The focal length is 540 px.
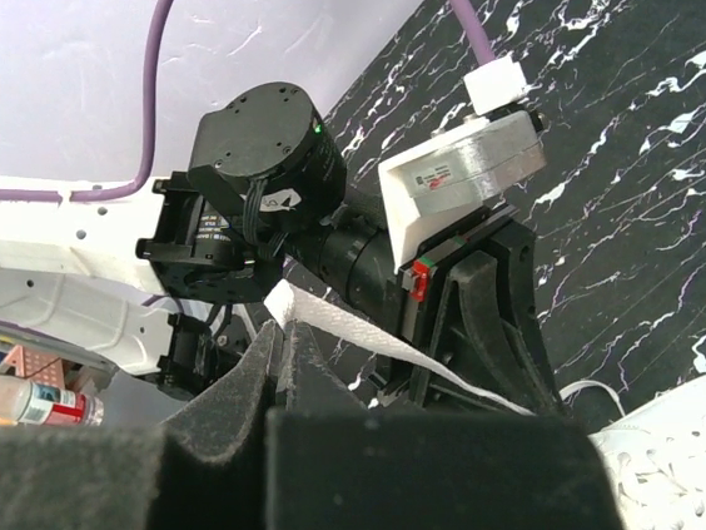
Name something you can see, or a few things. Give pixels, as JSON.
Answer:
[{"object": "laces", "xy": [369, 341]}]

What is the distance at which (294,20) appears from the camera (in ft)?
2.441

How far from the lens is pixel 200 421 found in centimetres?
7.7

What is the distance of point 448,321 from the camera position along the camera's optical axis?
25.0 centimetres

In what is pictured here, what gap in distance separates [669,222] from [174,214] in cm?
36.7

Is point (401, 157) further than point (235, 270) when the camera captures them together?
No

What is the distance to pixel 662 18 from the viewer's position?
50.9cm

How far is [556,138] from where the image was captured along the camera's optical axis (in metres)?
0.528

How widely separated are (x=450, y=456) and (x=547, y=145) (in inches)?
21.38

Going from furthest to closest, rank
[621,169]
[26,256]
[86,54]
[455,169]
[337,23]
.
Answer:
[337,23]
[86,54]
[621,169]
[26,256]
[455,169]

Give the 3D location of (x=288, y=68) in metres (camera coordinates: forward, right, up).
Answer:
(0.779, -0.094, 0.284)

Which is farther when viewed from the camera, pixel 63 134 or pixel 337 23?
pixel 337 23

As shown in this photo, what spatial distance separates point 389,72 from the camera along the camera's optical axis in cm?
73.7

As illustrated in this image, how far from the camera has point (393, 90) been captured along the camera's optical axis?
716 millimetres

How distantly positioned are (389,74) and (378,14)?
4.76 inches

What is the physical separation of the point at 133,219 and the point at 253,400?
0.267 meters

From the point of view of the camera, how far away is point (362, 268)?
283 millimetres

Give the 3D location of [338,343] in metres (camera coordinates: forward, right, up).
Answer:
(0.598, -0.017, -0.087)
